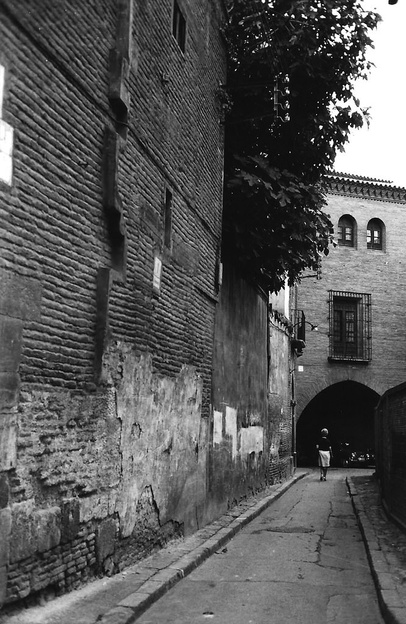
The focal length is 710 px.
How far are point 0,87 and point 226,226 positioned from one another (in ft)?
25.9

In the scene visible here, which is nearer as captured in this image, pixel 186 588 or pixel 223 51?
pixel 186 588

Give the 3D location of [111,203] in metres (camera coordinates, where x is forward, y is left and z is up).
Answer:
(6.46, 0.84, 0.99)

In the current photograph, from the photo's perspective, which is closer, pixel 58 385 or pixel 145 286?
pixel 58 385

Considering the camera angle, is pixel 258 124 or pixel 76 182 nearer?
pixel 76 182

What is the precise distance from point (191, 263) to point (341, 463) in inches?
823

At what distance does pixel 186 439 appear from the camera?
9219mm

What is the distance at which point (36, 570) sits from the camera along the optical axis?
206 inches

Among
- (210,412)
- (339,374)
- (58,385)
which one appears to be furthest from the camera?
(339,374)

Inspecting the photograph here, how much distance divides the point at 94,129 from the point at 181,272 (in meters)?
3.14

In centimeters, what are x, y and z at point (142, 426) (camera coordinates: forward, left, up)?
(741, 64, -120)

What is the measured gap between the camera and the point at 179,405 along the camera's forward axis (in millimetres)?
8875

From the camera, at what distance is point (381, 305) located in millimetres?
28781

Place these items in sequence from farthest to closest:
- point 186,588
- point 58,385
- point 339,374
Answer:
point 339,374, point 186,588, point 58,385

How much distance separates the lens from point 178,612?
597 centimetres

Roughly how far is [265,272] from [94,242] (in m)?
8.18

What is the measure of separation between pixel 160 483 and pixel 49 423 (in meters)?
2.89

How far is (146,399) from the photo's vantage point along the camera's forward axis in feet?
24.7

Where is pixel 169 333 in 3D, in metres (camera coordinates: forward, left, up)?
(8.54, 0.41, -0.25)

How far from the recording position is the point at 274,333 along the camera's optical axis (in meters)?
18.9

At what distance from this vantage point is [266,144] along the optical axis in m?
13.3

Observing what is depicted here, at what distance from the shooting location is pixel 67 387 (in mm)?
5789

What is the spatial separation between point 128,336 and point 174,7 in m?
4.50
